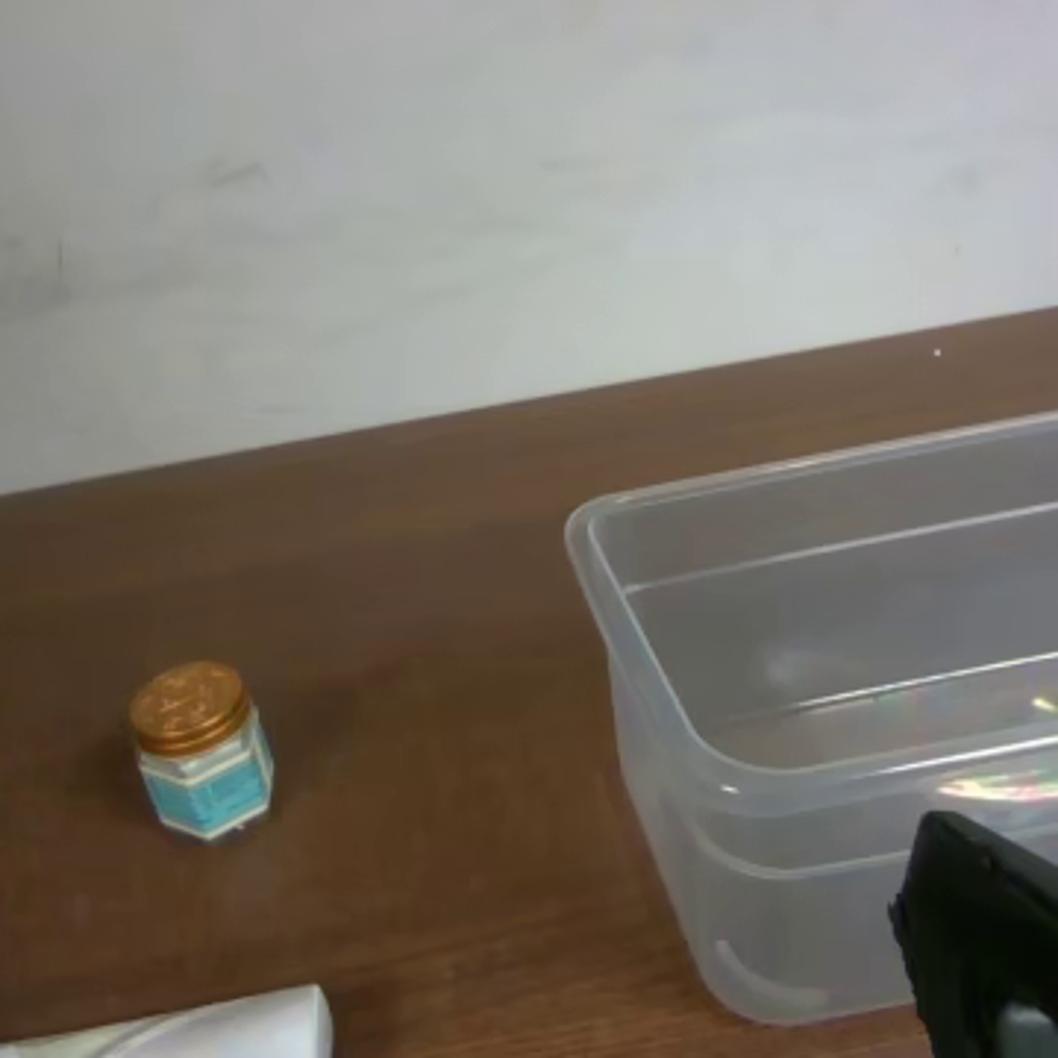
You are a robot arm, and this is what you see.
Q1. With the camera held level facing south, which way from centre lies the container at (1024, 621), east or west?
A1. West.

Q2. Does hugging the left side of the frame give more or less clearance from the container at (1024, 621) than hugging the right side?
A2. More.

